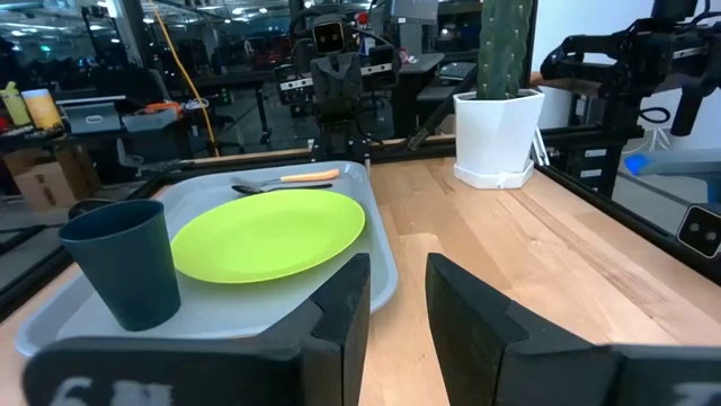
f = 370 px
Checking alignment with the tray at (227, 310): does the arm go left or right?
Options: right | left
left
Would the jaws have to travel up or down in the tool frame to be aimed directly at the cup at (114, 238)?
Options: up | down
down
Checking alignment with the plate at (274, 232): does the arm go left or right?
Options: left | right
left
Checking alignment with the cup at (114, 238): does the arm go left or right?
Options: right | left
left
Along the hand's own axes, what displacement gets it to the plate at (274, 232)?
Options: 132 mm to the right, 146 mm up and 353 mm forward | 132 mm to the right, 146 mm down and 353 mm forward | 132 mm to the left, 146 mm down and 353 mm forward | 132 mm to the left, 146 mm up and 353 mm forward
132 mm to the left, 146 mm down and 353 mm forward
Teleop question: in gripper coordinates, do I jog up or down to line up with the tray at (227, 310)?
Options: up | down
down
